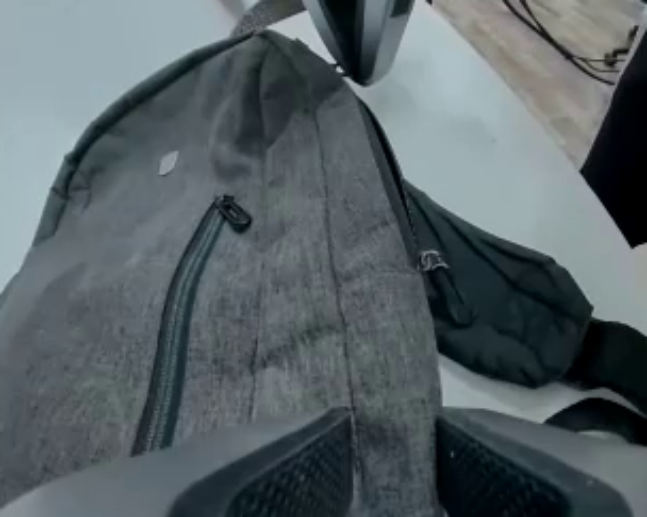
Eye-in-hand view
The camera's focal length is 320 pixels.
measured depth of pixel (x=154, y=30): 81.4 cm
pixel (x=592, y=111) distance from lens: 97.4 cm
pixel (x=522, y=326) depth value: 11.7 cm
